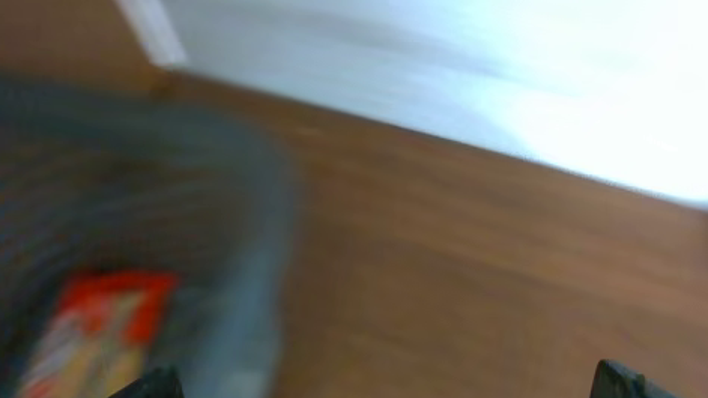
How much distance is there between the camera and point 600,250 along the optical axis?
1.760 feet

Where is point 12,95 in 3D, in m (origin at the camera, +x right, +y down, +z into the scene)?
(-0.206, -0.063, 0.312)

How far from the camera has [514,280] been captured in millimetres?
522

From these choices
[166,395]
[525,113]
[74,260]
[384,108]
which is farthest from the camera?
[384,108]

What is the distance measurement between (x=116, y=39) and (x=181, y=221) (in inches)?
12.42

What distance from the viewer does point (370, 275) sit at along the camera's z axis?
530mm

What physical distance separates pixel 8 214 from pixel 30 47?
174mm

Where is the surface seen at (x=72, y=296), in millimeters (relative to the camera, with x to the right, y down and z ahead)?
(-252, 88, 453)

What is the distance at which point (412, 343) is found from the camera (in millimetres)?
492

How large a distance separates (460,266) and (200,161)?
0.327 metres

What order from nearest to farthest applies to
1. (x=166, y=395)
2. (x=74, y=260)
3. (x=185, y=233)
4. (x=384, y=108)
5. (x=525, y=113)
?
(x=166, y=395)
(x=185, y=233)
(x=74, y=260)
(x=525, y=113)
(x=384, y=108)

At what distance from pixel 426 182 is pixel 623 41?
0.839 ft

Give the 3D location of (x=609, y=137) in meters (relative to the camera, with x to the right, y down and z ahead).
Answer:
(0.283, -0.068, 0.521)

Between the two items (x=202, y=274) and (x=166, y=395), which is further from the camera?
(x=202, y=274)

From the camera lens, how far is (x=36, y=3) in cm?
47.8

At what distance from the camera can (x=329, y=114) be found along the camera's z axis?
25.28 inches

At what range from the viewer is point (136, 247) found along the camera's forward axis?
451mm

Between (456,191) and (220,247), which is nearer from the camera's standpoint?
(220,247)

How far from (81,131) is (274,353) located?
0.277 meters

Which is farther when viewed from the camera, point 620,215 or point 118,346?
point 620,215

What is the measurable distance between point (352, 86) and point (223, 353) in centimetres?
44.8

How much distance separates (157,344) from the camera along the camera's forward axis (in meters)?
0.462

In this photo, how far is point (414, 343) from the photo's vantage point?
492mm
